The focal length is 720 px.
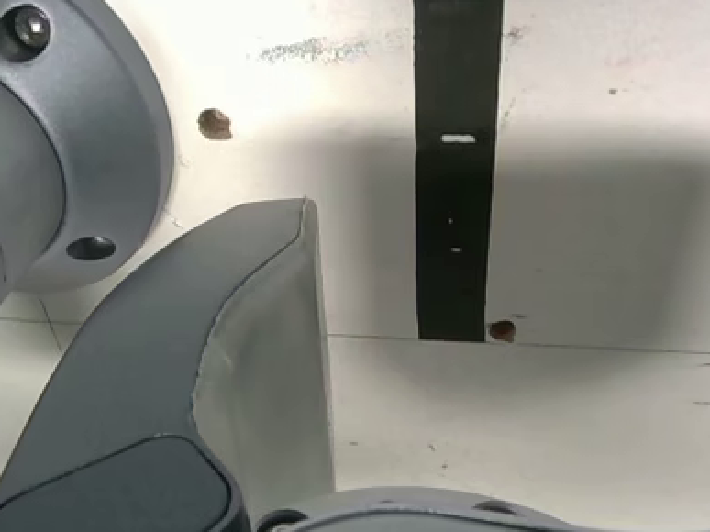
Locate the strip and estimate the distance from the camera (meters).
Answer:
(457, 88), 0.175 meters

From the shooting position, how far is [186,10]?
0.17 metres

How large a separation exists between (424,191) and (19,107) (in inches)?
4.05

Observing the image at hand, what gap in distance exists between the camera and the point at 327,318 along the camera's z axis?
0.22m

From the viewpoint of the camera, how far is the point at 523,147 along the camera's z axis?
182 millimetres

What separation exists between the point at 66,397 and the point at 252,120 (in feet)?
0.39

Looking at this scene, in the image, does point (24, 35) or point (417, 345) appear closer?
point (24, 35)

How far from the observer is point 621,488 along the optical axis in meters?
0.26

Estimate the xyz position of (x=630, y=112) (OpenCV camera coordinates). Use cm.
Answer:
(6.5, -3.6, 17.4)

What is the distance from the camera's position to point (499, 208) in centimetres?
19.3

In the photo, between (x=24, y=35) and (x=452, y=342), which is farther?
(x=452, y=342)

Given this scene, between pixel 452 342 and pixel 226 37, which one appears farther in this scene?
pixel 452 342

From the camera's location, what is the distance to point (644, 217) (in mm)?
191

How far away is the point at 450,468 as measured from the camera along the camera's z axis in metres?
0.26

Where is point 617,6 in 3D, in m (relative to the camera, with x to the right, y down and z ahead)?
(0.057, -0.057, 0.160)

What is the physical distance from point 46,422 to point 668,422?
209 millimetres

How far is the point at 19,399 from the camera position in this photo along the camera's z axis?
26.4 centimetres

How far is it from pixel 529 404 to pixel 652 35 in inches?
4.77
